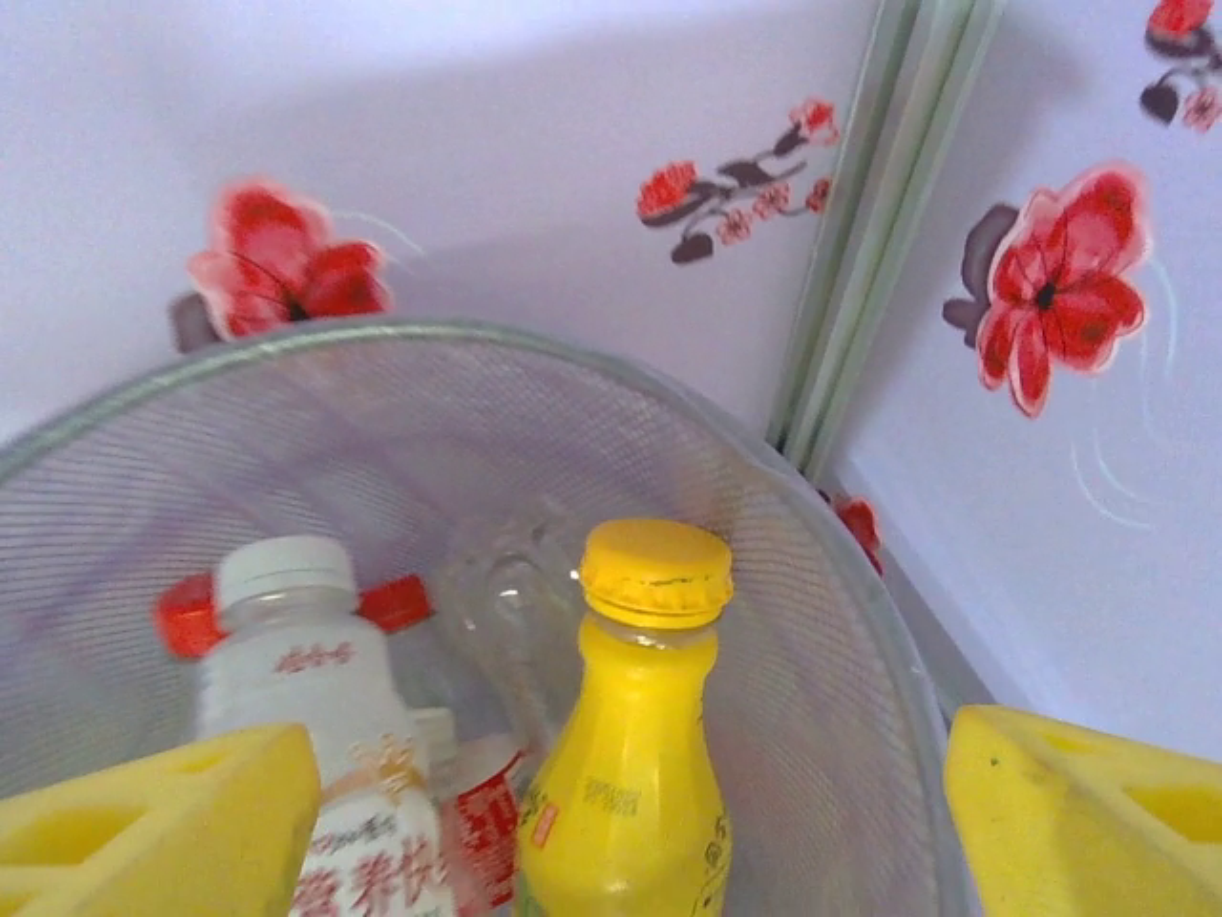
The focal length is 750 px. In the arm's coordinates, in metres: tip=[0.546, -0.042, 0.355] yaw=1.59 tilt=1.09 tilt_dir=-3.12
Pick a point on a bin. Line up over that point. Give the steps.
Bin: at (800, 553)
Where the gripper would land: (637, 894)
Error right in the image ≈ 0.044 m
Error up in the image ≈ 0.068 m
Image right, in the arm's axes = (cos(yaw), sin(yaw)) = (cos(1.59), sin(1.59)) = (-0.019, 1.000)
Image up, in the arm's axes = (-sin(yaw), cos(yaw)) = (-1.000, -0.019)
Move = error right × image right + error up × image up = 0.044 × (-0.019, 1.000) + 0.068 × (-1.000, -0.019) = (-0.069, 0.043) m
Target = tip + move = (0.546, -0.042) + (-0.069, 0.043) = (0.477, 0.001) m
Length of the move = √((-0.069)² + 0.043²) = 0.081 m
Lined up already (within 0.02 m)? 0.081 ≥ 0.02, so no
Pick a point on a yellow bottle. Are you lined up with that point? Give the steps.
Yellow bottle: at (631, 765)
Where the gripper would land: (637, 894)
Error right in the image ≈ 0.000 m
Error up in the image ≈ 0.029 m
Image right, in the arm's axes = (cos(yaw), sin(yaw)) = (cos(1.59), sin(1.59)) = (-0.019, 1.000)
Image up, in the arm's axes = (-sin(yaw), cos(yaw)) = (-1.000, -0.019)
Move = error right × image right + error up × image up = 0.000 × (-0.019, 1.000) + 0.029 × (-1.000, -0.019) = (-0.029, -0.001) m
Target = tip + move = (0.546, -0.042) + (-0.029, -0.001) = (0.517, -0.043) m
Length of the move = √((-0.029)² + (-0.001)²) = 0.029 m
Lined up (within 0.02 m)? 0.029 ≥ 0.02, so no
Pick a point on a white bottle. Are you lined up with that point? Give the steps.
White bottle: at (348, 692)
Where the gripper would land: (637, 894)
Error right in the image ≈ -0.077 m
Error up in the image ≈ 0.045 m
Image right, in the arm's axes = (cos(yaw), sin(yaw)) = (cos(1.59), sin(1.59)) = (-0.019, 1.000)
Image up, in the arm's axes = (-sin(yaw), cos(yaw)) = (-1.000, -0.019)
Move = error right × image right + error up × image up = -0.077 × (-0.019, 1.000) + 0.045 × (-1.000, -0.019) = (-0.044, -0.078) m
Target = tip + move = (0.546, -0.042) + (-0.044, -0.078) = (0.502, -0.120) m
Length of the move = √((-0.044)² + (-0.078)²) = 0.090 m
Lined up (within 0.02 m)? 0.090 ≥ 0.02, so no
